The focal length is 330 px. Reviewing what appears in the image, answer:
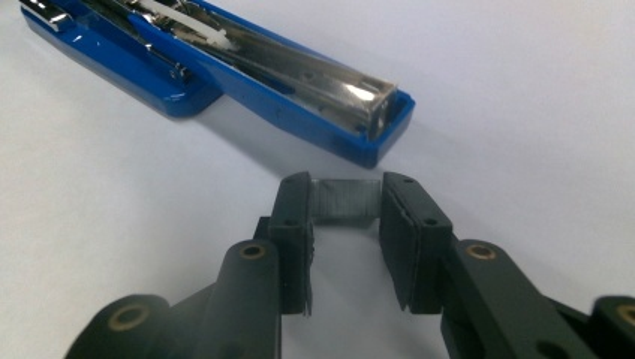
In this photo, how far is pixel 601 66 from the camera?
0.15 m

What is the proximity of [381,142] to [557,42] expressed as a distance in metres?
0.14

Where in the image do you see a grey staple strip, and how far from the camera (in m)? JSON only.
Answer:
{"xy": [345, 202], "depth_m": 0.096}

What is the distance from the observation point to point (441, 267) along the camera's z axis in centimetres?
6.9

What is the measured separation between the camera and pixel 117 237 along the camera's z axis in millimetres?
112

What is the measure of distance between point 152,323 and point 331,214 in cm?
5.5

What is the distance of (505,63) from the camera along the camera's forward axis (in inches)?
6.14

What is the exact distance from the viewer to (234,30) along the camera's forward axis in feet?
0.39

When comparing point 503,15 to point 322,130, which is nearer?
point 322,130

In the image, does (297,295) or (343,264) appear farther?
(343,264)

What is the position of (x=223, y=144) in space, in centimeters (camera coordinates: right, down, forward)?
(-3.8, -1.4, 13.3)

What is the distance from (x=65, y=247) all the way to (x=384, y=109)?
0.377 ft

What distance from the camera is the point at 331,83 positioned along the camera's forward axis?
97mm

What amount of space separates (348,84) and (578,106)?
4.49 inches

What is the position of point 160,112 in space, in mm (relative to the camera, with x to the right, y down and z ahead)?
(-68, -29, 142)

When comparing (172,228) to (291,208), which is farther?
(172,228)

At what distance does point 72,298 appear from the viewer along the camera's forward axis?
0.334 feet

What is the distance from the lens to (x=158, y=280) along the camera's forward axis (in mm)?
104
